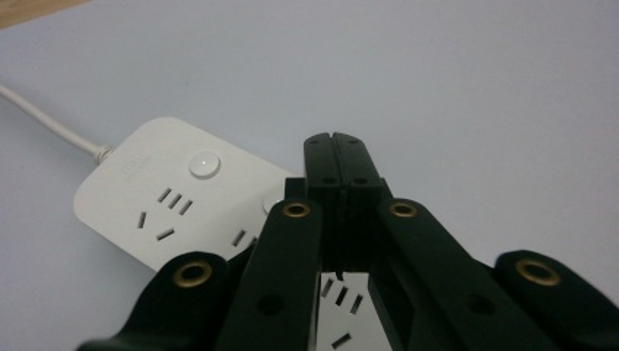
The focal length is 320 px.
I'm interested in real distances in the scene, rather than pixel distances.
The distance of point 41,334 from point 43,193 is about 0.078 metres.
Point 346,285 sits 0.125 metres from the camera.
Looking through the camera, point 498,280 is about 0.061 metres away.
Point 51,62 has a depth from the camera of 0.238 metres.
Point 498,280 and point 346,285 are 0.072 metres apart.
